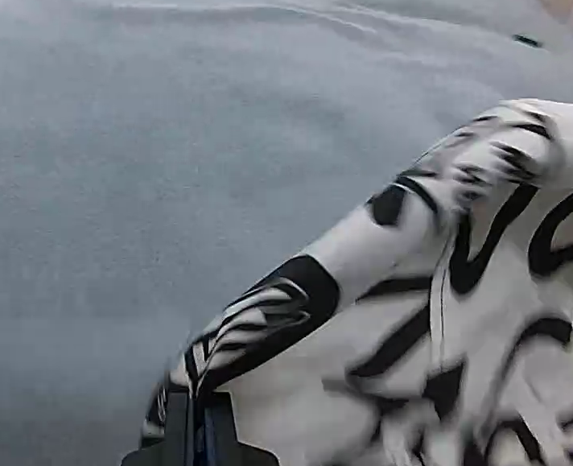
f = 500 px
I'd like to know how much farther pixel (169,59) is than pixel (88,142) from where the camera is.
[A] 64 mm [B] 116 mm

[A]

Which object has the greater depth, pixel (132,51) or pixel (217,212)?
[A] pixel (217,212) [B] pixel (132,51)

[B]

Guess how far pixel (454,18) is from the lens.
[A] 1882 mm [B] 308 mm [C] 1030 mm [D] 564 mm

[D]

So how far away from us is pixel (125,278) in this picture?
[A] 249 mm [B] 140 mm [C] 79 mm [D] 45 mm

[A]

